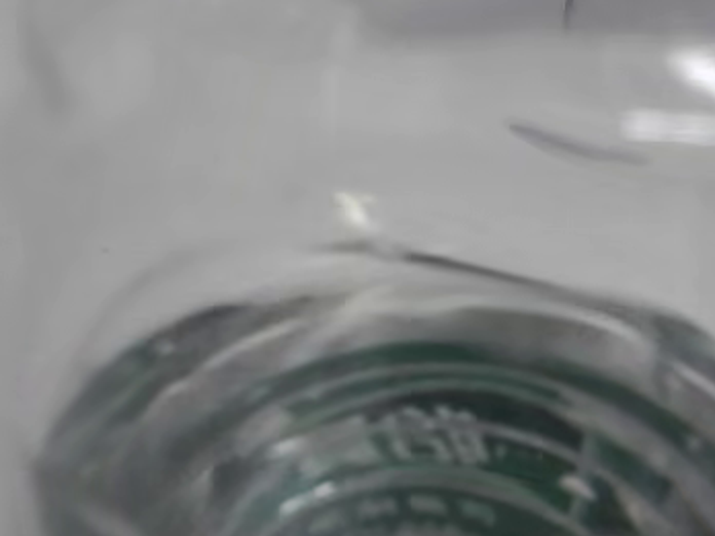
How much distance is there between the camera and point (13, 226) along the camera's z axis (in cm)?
32.9

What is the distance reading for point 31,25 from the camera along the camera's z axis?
1.610ft

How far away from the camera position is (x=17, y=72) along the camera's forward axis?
43.1 centimetres

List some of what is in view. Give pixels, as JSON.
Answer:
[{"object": "bottle", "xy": [514, 432]}]

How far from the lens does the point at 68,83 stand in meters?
0.437

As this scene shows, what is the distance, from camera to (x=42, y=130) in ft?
1.291

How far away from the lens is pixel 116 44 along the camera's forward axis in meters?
0.476

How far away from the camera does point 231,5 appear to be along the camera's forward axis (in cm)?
52.9

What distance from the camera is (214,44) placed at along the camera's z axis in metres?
0.486
